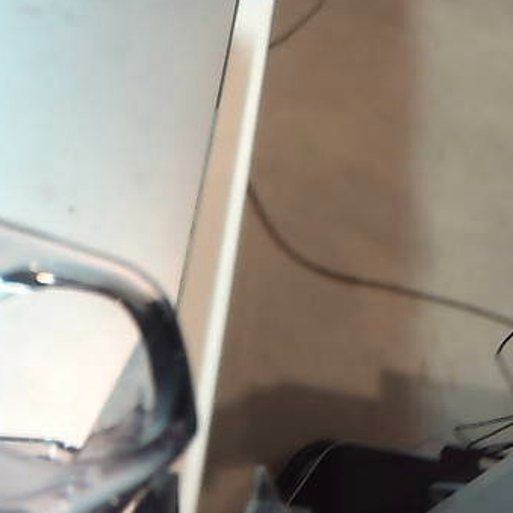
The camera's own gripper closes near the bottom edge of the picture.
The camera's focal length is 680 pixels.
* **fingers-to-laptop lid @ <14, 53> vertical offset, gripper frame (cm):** 2.1 up
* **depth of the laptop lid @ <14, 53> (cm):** 21.7
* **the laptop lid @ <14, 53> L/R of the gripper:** left
